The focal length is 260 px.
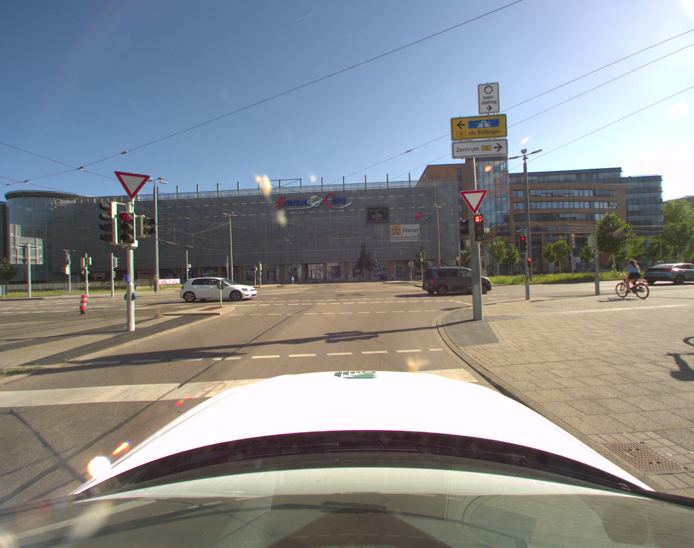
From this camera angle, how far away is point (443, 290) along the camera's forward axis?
1628 cm

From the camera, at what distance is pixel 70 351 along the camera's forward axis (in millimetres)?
5180

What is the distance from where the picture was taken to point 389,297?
1512 centimetres

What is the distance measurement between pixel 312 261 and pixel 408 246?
23.6 m

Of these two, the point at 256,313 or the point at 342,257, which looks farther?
the point at 342,257

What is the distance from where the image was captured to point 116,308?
13191mm

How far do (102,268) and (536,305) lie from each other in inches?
3546

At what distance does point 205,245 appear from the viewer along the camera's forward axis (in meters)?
65.1

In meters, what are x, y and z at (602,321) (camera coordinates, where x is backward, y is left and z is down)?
(-6.60, -6.37, 1.23)

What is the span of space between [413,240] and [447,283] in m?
47.2

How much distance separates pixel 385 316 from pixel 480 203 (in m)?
4.68

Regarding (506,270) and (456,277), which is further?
(506,270)

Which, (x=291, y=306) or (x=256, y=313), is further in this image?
(x=291, y=306)

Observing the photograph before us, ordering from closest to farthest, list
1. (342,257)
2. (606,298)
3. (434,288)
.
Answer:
(606,298) → (434,288) → (342,257)

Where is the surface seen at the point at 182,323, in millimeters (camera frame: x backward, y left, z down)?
(-8141, 5312, 1575)

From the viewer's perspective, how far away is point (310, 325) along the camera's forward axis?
7731mm

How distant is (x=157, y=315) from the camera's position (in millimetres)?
9522

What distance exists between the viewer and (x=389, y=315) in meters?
9.39

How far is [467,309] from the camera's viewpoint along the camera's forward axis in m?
10.2

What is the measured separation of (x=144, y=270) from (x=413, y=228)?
68173 millimetres

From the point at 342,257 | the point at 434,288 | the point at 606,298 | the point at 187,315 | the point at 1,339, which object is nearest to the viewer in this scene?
the point at 1,339

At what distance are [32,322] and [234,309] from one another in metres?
6.50

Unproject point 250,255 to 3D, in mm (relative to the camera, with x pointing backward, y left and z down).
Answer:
(-64078, 25102, -4110)
